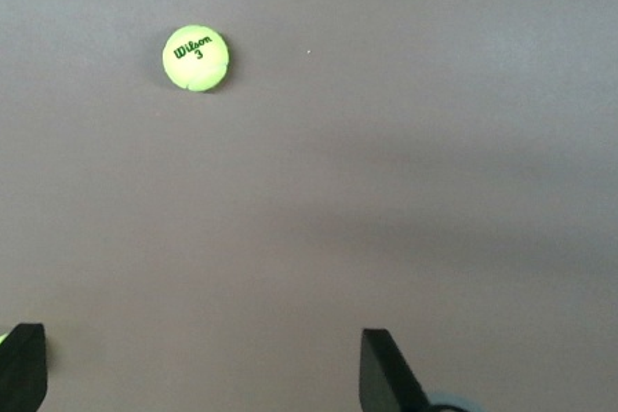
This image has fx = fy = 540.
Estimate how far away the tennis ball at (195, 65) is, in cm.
54.8
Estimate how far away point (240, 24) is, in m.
0.592
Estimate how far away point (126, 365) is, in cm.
66.6
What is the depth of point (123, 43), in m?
0.601
